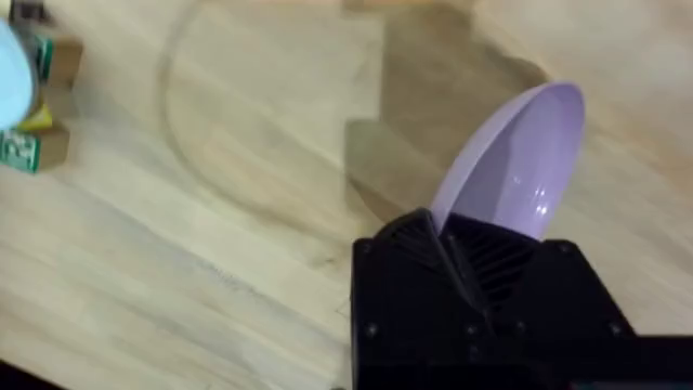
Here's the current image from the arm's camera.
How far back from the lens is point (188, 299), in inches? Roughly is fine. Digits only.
15
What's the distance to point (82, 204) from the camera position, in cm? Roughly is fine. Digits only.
34
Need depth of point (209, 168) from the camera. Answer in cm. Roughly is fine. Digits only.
33
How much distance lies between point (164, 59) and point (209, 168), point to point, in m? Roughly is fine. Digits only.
0.09
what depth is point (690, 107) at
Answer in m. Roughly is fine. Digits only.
0.30
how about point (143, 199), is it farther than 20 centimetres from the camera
yes
